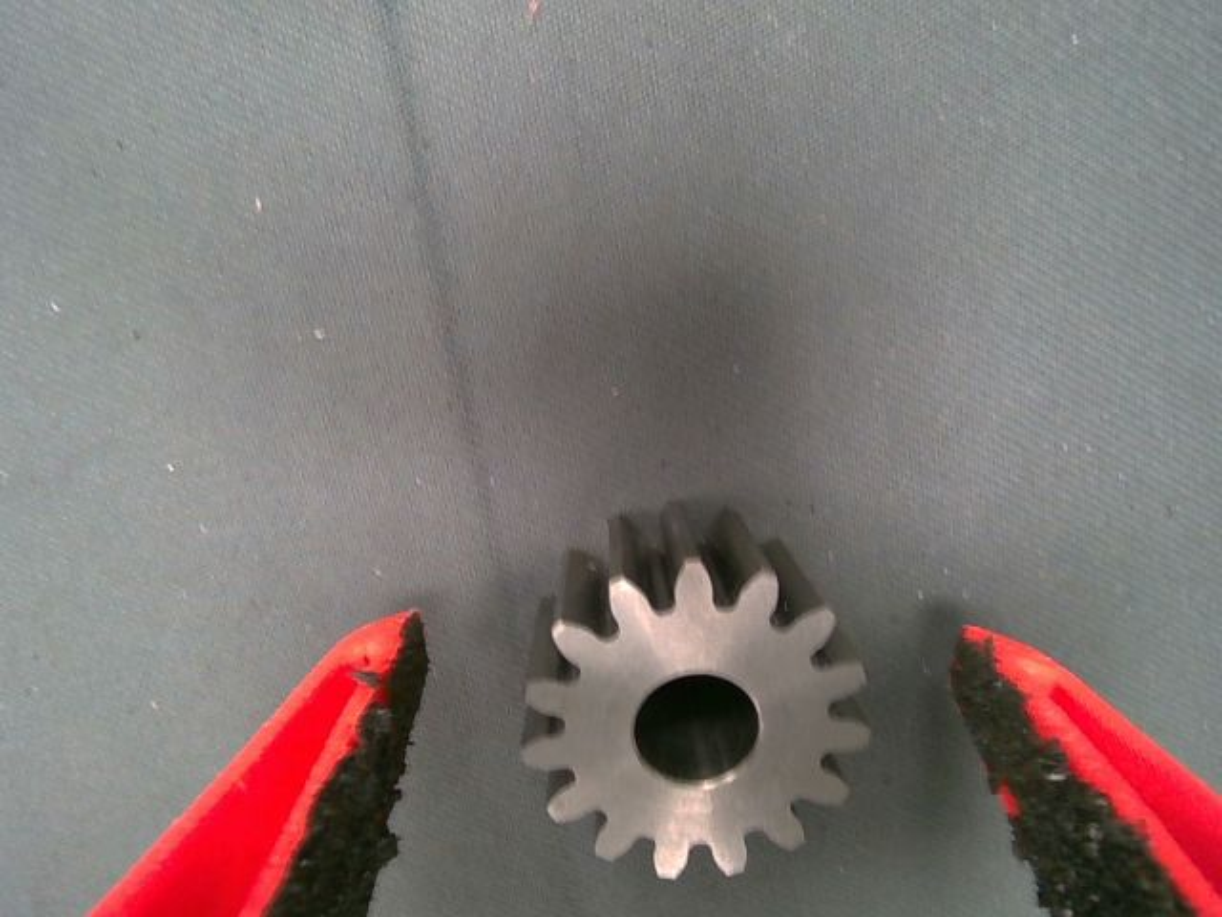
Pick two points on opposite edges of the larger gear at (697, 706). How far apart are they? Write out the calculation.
Physical span: about 4.6 cm
Opposite edges: (680, 871), (717, 521)
Apparent span = sqrt((717 - 680)^2 + (871 - 521)^2) = 352 px
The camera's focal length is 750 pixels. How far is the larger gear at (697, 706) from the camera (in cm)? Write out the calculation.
Depth = focal length * physical span / apparent span = 750 * 4.6 / 352 = 9.8 cm
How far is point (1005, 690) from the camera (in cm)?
8.6
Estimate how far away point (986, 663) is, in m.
0.092
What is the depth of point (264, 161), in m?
0.096
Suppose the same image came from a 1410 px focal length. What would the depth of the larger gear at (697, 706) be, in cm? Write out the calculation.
Depth = focal length * physical span / apparent span = 1410 * 4.6 / 352 = 18.4 cm
